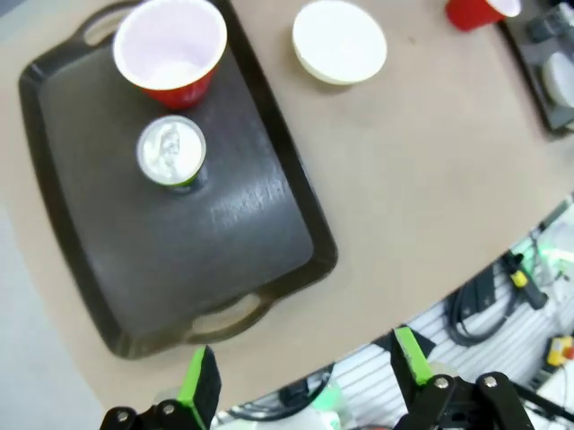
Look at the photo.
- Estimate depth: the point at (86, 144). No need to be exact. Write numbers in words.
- Thirty-one centimetres
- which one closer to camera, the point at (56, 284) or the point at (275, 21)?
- The point at (56, 284)
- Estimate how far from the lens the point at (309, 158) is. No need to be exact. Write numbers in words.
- Thirty-nine centimetres
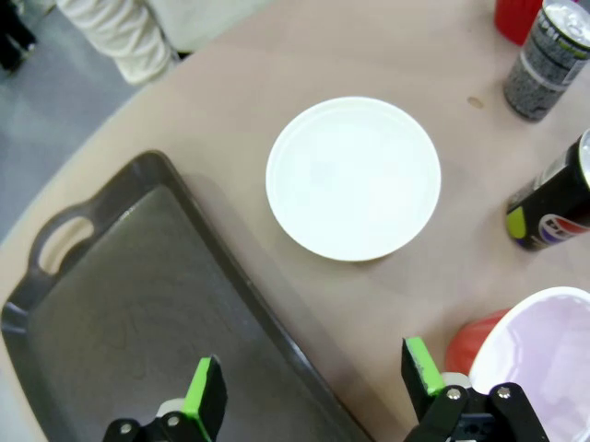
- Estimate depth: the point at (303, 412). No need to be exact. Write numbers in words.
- Twenty-two centimetres
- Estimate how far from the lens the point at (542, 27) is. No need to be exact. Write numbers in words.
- Seventeen centimetres
